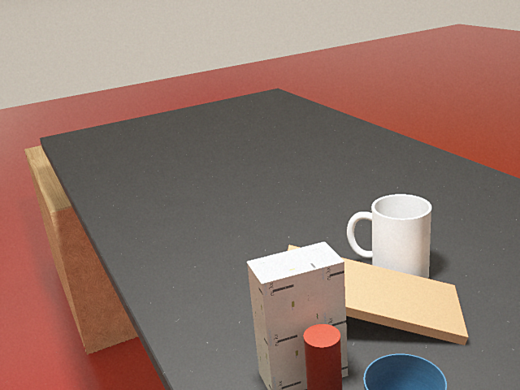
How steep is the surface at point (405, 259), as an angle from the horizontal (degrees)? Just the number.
90

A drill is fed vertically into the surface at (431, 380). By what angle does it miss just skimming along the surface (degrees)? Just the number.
6

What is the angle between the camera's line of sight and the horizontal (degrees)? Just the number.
24

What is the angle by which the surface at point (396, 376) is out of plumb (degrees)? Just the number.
9

